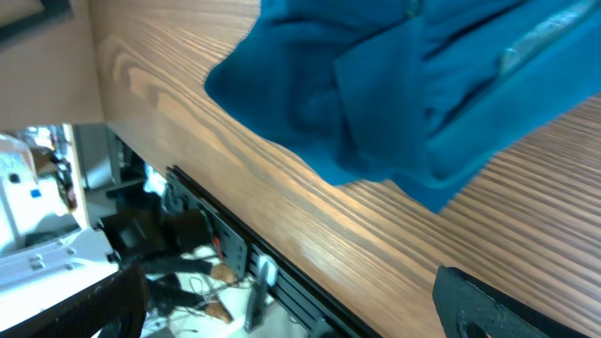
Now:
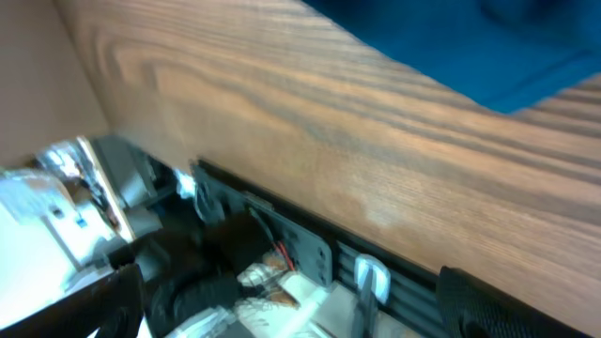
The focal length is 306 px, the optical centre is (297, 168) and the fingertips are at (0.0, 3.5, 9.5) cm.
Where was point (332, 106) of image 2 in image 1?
[264, 157]
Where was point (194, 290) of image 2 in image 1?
[152, 261]
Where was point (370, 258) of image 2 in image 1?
[268, 257]
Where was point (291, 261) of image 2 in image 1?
[221, 253]
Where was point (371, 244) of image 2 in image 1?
[271, 248]
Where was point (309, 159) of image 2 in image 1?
[247, 185]
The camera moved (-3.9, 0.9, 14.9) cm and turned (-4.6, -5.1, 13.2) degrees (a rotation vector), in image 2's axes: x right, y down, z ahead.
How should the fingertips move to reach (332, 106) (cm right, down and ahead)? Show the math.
Same point in image 1: (264, 157)
Lens distortion: small
Corrected for the turn = (264, 157) rotated by (4.6, 5.1, -13.2) degrees = (287, 137)
Shift in x = 287 - 332 = -45 px
Pixels from centre = 287 - 297 = -10 px
Depth = (focal length * move right - pixels from centre * move ahead) / shift = (306 * (-3.9) - (-10) * 14.9) / (-45) = (-1193.4 - (-149)) / (-45) = -1044.4 / (-45) = 23.2 cm
Right of the camera = (x - centre x) * depth / focal length = (332 - 297) * 23.2 / 306 = 2.7 cm
Down from the camera = (y - centre y) * depth / focal length = (106 - 168) * 23.2 / 306 = -4.7 cm
From the fingertips = (right, down, depth) - fingertips = (2.7, -4.7, 23.2) - (0.0, 3.5, 9.5) = (2.7, -8.2, 13.7) cm
Between the fingers? no
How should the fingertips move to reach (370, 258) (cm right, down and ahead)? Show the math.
Same point in image 1: (268, 257)
Lens distortion: small
Corrected for the turn = (268, 257) rotated by (4.6, 5.1, -13.2) degrees = (313, 232)
Shift in x = 313 - 370 = -57 px
Pixels from centre = 313 - 297 = 16 px
Depth = (focal length * move right - pixels from centre * move ahead) / shift = (306 * (-3.9) - 16 * 14.9) / (-57) = (-1193.4 - 238.4) / (-57) = -1431.8 / (-57) = 25.1 cm
Right of the camera = (x - centre x) * depth / focal length = (370 - 297) * 25.1 / 306 = 6.0 cm
Down from the camera = (y - centre y) * depth / focal length = (258 - 168) * 25.1 / 306 = 7.4 cm
From the fingertips = (right, down, depth) - fingertips = (6.0, 7.4, 25.1) - (0.0, 3.5, 9.5) = (6.0, 3.9, 15.6) cm
Between the fingers? no
